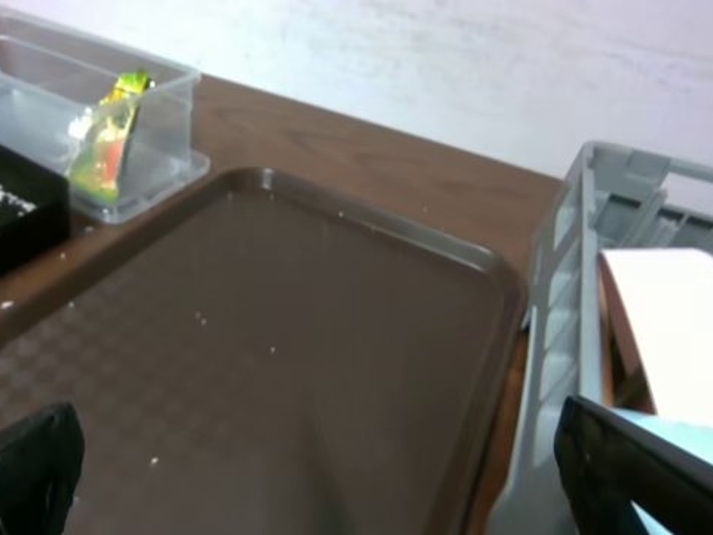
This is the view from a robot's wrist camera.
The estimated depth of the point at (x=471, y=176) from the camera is 0.571 meters.
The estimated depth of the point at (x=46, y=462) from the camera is 0.079 meters.
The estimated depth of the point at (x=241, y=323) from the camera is 0.337 meters.
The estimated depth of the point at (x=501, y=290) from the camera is 0.412 meters.
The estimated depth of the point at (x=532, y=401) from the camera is 0.279 meters.
